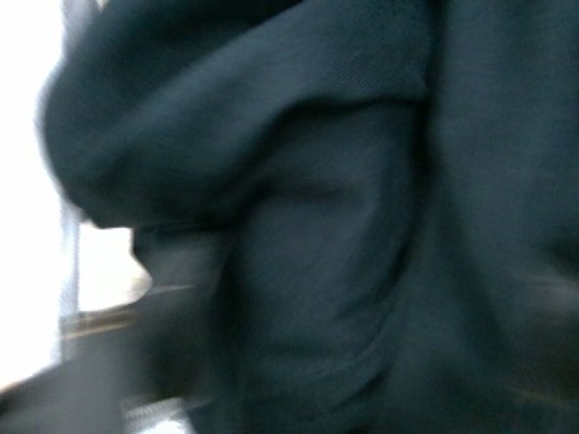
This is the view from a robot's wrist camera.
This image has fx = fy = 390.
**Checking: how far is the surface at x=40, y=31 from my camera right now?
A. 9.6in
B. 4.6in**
A

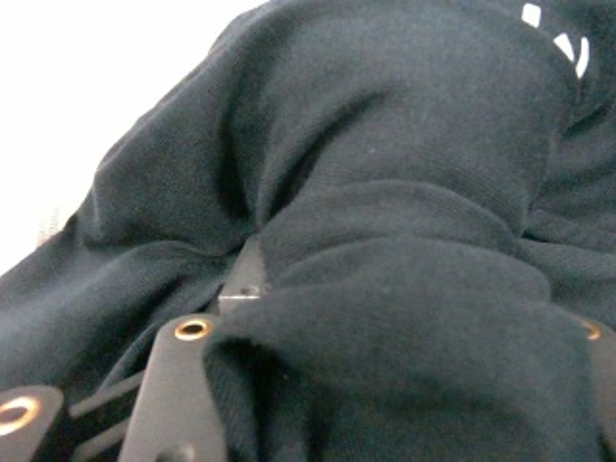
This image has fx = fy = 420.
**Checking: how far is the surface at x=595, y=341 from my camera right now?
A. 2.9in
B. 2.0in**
A

